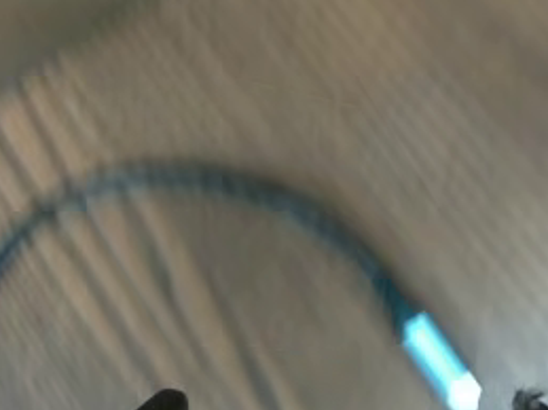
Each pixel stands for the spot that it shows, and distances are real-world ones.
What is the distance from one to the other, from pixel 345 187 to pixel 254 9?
6.1cm

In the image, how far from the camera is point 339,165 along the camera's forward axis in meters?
0.199

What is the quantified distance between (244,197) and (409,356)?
65 mm

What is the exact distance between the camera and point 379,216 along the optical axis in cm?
19.5

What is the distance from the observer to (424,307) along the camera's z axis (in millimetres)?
191

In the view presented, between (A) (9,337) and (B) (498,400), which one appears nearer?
(B) (498,400)

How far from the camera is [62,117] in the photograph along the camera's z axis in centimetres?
21.5

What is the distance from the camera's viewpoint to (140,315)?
20.4cm

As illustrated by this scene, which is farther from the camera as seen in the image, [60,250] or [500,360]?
[60,250]

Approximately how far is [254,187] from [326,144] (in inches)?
0.95

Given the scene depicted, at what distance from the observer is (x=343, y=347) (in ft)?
0.635

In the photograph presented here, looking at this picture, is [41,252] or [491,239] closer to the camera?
[491,239]

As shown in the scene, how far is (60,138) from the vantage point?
21.4 centimetres

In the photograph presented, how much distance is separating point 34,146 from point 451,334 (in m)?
0.134

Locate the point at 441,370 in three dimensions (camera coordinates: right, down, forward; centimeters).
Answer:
(4.7, 4.6, 18.8)

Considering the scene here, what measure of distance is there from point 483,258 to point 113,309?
0.107 m

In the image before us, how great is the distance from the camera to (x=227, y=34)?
209mm

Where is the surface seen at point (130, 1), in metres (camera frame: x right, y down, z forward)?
(-0.043, -0.062, 0.215)

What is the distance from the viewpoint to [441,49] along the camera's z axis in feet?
0.647

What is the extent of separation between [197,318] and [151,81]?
0.235 feet

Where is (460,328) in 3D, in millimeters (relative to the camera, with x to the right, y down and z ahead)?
(52, 35, 188)
